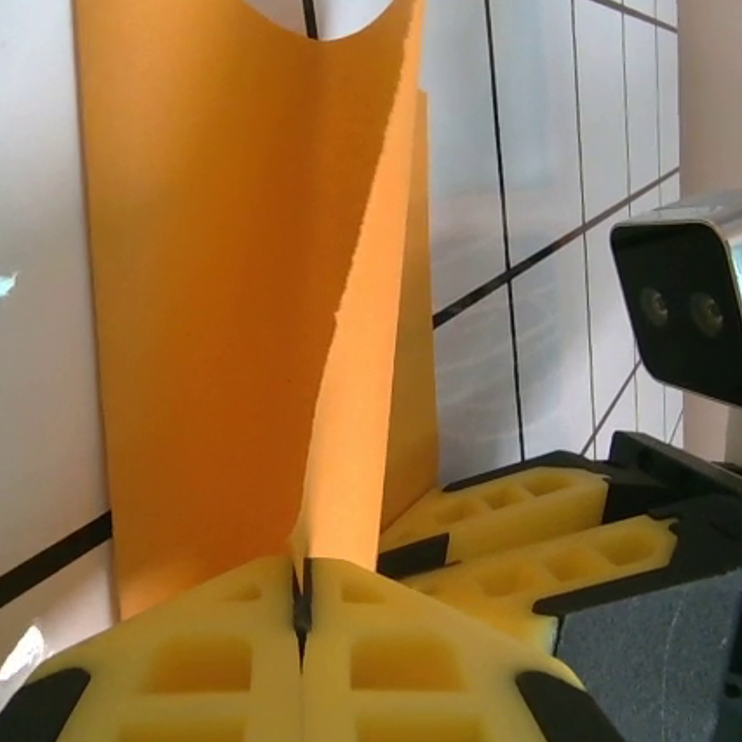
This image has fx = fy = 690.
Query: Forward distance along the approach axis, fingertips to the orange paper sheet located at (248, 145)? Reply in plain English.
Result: Measured along the approach axis, the fingertips are short of the orange paper sheet located at (248, 145) by 5.4cm.
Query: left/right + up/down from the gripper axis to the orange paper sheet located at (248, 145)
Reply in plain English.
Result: To line the gripper up with the orange paper sheet located at (248, 145) in its own frame, it should move 1.0cm to the left and 5.0cm up.
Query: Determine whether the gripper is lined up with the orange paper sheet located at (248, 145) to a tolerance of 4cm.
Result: No.
